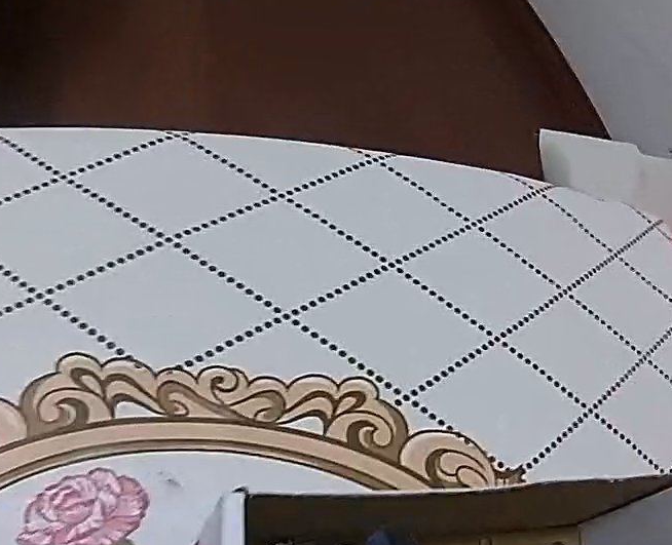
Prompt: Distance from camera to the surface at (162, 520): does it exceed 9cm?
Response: yes

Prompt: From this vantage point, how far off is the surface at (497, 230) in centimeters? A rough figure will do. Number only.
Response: 34

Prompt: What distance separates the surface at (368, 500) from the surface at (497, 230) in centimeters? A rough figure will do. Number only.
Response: 21

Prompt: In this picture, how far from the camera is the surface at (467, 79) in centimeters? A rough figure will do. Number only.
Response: 123

